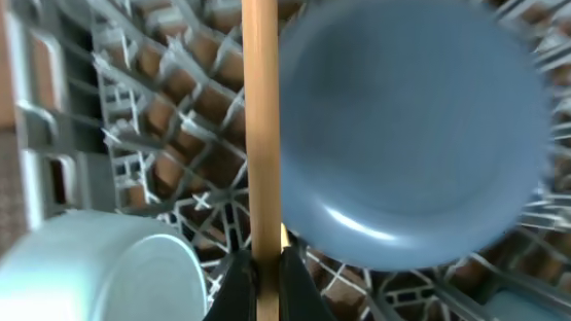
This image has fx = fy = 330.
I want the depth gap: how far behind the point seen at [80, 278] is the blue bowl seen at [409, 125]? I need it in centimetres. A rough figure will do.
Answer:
The distance from the camera to the blue bowl seen at [409, 125] exceeds that to the point seen at [80, 278] by 6 cm.
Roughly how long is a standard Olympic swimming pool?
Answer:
50 metres
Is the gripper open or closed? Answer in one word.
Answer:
Closed
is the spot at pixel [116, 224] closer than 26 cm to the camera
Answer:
Yes
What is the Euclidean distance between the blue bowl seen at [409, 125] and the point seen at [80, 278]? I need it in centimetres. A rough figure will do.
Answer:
The Euclidean distance from the blue bowl seen at [409, 125] to the point seen at [80, 278] measures 18 cm.
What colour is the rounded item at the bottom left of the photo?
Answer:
Pale blue-green
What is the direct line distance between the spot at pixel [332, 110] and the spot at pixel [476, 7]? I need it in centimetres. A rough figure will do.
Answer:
Straight-line distance, the spot at pixel [332, 110] to the spot at pixel [476, 7]: 11 cm.
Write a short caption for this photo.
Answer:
Wooden stick held above a dish rack
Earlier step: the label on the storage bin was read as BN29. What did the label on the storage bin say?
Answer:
The label on the storage bin said BN29.
